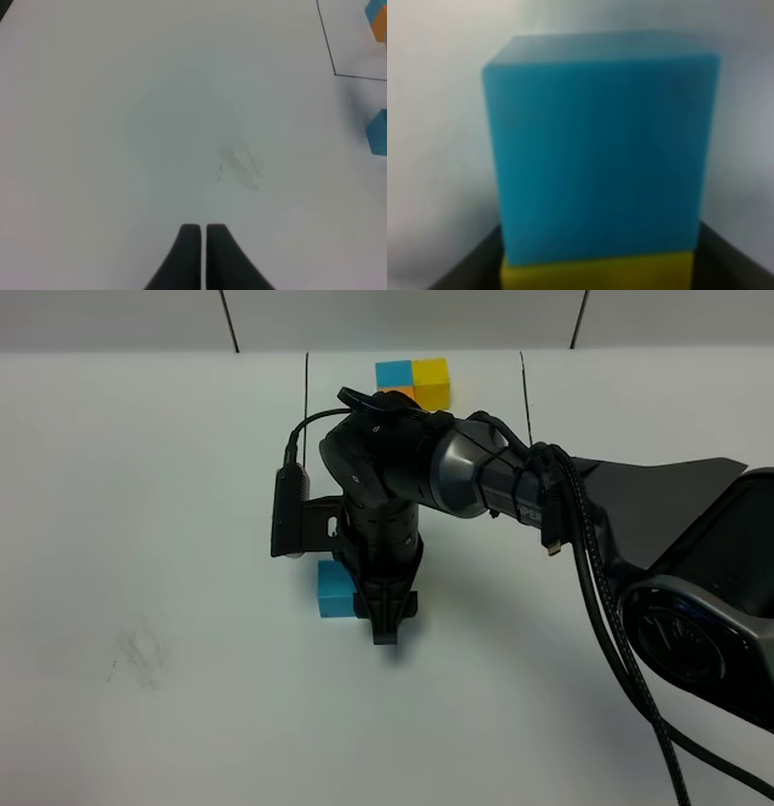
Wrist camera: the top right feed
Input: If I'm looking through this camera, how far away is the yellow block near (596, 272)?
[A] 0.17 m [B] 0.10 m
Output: [B]
